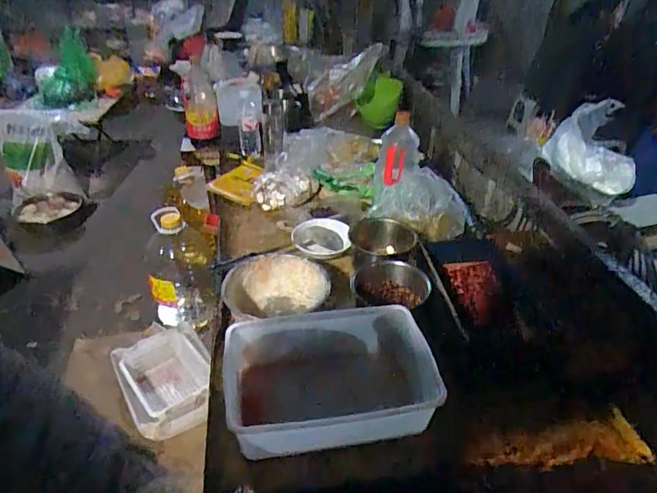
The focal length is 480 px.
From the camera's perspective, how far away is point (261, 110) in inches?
57.98

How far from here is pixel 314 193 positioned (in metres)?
1.40

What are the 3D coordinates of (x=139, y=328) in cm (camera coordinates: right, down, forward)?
(-78.7, 34.2, 201.1)

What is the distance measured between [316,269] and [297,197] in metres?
0.35

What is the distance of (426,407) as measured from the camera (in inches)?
28.29

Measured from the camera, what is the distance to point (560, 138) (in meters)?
1.59

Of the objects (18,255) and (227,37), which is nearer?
(227,37)

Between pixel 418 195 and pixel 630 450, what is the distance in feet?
2.20

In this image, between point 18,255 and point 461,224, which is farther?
point 18,255

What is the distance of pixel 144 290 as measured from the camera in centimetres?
217.2

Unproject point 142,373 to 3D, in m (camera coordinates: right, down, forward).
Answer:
(-0.688, 0.470, 1.789)

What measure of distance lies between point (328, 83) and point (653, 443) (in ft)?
5.66

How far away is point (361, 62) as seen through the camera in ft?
5.99

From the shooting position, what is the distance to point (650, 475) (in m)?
0.75

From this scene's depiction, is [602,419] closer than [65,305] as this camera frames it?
Yes

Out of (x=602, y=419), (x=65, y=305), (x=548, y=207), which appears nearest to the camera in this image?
(x=602, y=419)

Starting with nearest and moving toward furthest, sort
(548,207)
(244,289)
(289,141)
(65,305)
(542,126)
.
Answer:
(244,289), (548,207), (289,141), (65,305), (542,126)

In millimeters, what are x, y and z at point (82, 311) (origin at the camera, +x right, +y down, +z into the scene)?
(-1072, 283, 2104)

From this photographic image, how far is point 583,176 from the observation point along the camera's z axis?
55.91 inches

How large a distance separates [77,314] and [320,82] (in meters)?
1.46

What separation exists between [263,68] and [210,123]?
397mm

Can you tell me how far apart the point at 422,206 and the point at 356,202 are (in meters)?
0.25

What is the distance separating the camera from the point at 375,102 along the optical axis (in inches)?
85.75
